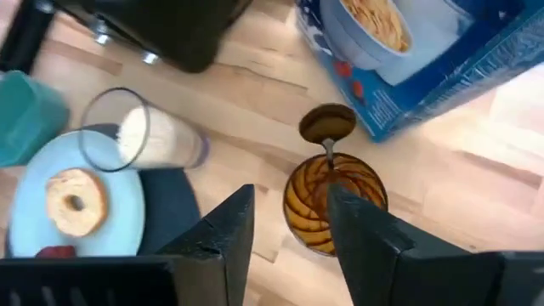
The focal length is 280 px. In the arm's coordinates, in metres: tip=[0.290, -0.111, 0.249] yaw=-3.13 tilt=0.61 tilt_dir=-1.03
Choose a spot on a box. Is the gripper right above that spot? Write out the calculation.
Box: pixel (495, 50)
Spot straight below the gripper: (348, 198)
Gap right in the picture ≈ 0.101 m
Gap up in the picture ≈ 0.087 m
Picture right, in the arm's axes = (cos(yaw), sin(yaw)) = (cos(-3.13), sin(-3.13)) = (-1.000, -0.012)
Picture up, in the arm's axes = (-sin(yaw), cos(yaw)) = (0.012, -1.000)
Move = gap right × picture right + gap up × picture up = 0.101 × (-1.000, -0.012) + 0.087 × (0.012, -1.000) = (-0.100, -0.088) m
Target = tip + move = (0.290, -0.111) + (-0.100, -0.088) = (0.190, -0.199) m
Distance to move = √((-0.100)² + (-0.088)²) = 0.133 m
Lined up (within 0.02 m)? 0.133 ≥ 0.02, so no
